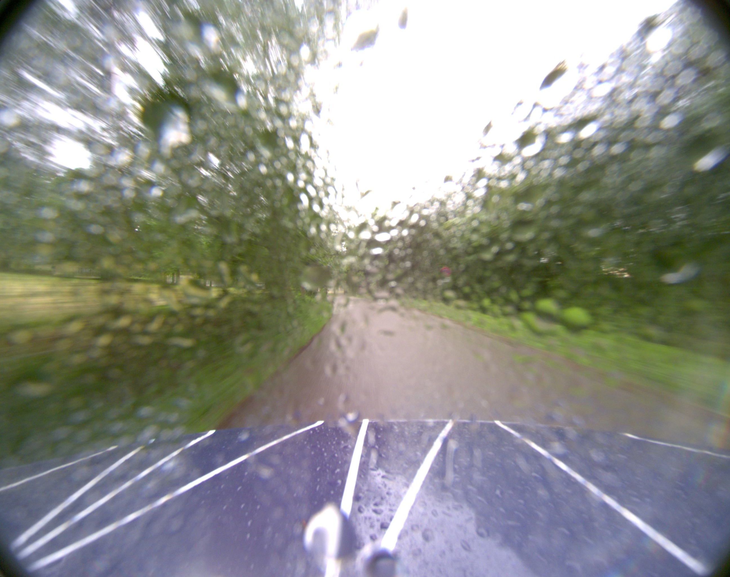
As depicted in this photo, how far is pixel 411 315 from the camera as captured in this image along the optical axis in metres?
15.1

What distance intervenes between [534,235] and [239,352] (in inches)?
447

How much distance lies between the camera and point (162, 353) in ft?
18.9

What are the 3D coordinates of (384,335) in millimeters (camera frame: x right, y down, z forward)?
(646, 1584, 9158)

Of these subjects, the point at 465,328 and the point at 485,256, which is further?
the point at 485,256

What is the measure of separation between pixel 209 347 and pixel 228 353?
467 mm

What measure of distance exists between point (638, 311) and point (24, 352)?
16921 mm

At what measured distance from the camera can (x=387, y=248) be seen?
2865 centimetres

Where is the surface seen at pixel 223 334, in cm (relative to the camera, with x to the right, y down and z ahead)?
(-464, 140, 830)

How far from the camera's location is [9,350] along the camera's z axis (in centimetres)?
488

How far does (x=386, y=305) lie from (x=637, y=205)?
16931 millimetres

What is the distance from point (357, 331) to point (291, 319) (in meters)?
3.88

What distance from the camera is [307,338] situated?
910 centimetres

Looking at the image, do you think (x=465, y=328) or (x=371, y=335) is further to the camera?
(x=465, y=328)

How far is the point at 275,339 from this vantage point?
29.8 feet

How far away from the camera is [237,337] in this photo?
7.94m

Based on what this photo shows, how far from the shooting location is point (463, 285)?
25053mm

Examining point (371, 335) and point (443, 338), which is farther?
point (371, 335)

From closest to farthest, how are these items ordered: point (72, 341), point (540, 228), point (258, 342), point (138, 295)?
point (72, 341), point (258, 342), point (540, 228), point (138, 295)

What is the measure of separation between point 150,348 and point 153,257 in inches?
1857

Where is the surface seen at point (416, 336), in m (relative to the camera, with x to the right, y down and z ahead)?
(1.77, 1.58, 9.00)

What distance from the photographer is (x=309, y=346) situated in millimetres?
7929

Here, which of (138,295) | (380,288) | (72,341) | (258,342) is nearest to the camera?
(72,341)
